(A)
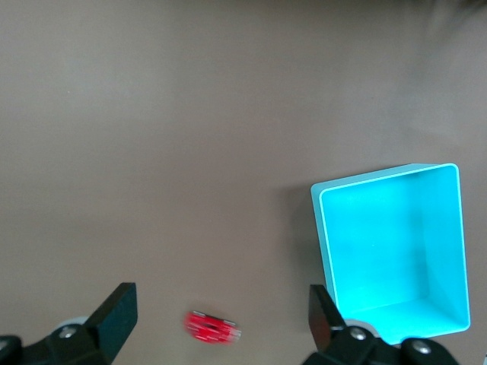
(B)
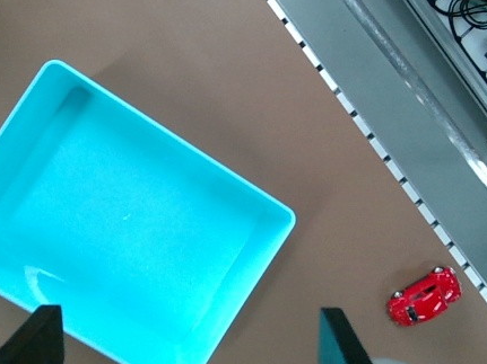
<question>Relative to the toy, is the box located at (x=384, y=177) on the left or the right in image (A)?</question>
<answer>Right.</answer>
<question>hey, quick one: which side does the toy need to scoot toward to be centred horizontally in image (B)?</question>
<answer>Left.</answer>
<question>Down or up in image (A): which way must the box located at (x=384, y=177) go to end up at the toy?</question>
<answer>Down.</answer>
